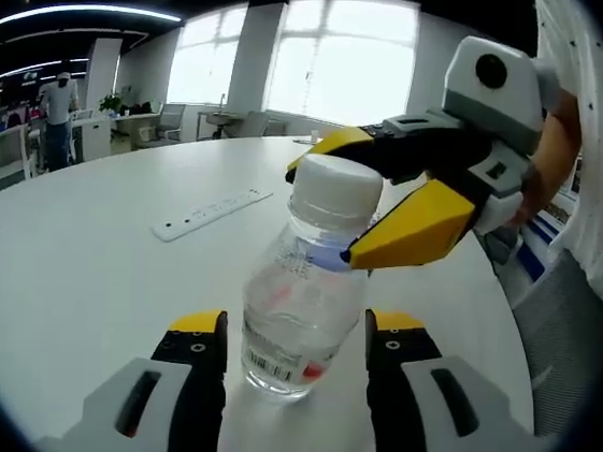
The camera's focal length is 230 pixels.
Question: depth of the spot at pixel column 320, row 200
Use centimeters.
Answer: 7.0

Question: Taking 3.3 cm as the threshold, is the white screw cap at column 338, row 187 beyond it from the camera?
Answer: yes

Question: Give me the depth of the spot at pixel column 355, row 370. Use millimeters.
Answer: 177

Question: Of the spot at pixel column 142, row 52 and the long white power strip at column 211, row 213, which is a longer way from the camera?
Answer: spot at pixel column 142, row 52

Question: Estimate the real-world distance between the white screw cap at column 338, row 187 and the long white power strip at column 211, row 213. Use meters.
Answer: 0.361

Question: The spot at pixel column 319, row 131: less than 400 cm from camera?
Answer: yes

